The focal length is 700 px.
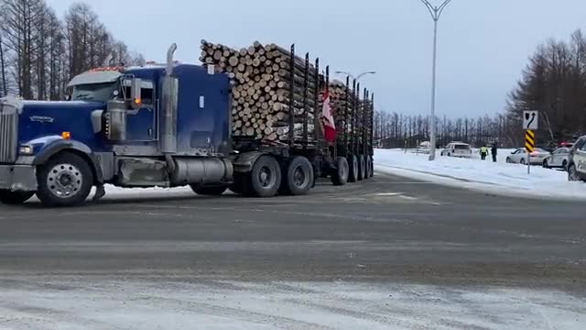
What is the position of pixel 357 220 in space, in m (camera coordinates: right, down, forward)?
(1.16, 0.99, 12.55)

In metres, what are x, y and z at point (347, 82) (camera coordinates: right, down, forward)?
(2.01, -3.06, 25.86)

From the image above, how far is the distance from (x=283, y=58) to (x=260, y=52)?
0.64 meters

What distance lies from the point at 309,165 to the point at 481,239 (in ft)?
31.9

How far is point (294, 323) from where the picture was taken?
5434 millimetres

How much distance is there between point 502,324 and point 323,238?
4810 millimetres

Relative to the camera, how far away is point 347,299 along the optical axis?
6258mm

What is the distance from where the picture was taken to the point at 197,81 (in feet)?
55.3

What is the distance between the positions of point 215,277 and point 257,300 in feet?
3.68

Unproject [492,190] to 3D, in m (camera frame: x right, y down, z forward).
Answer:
(6.54, 0.83, 22.97)

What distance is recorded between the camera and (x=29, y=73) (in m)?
69.6

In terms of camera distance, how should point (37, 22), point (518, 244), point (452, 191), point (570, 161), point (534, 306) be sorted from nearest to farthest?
point (534, 306) < point (518, 244) < point (452, 191) < point (570, 161) < point (37, 22)

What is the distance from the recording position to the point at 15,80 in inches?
2709

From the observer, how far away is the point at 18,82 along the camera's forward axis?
67.7 m

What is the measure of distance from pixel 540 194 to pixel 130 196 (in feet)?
39.9

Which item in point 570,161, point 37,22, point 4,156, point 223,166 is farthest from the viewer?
point 37,22

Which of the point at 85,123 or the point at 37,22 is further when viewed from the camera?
the point at 37,22

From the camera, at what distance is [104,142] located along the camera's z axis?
14961 millimetres

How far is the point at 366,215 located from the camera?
13.4 m

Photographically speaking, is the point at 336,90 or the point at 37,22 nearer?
the point at 336,90

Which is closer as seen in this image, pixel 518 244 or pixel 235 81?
pixel 518 244

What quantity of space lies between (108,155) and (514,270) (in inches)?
381

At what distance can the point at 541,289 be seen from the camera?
6.86m
